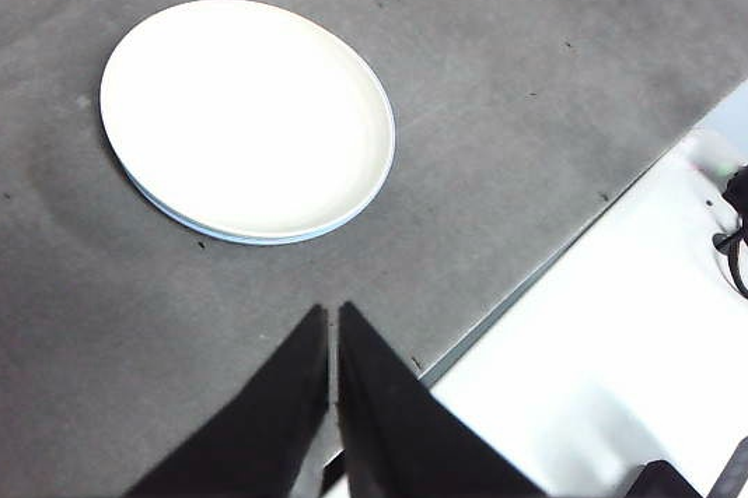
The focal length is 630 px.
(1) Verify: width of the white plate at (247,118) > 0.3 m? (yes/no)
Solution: No
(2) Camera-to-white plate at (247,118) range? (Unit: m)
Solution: 0.465
